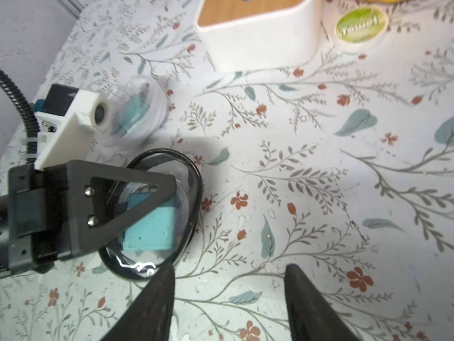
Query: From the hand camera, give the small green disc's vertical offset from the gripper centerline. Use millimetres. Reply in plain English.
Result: Around 110 mm up, I think.
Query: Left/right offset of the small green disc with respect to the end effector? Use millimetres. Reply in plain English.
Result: Best guess: 127 mm right.
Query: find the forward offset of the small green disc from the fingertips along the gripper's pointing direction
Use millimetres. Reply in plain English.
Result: It's 170 mm.
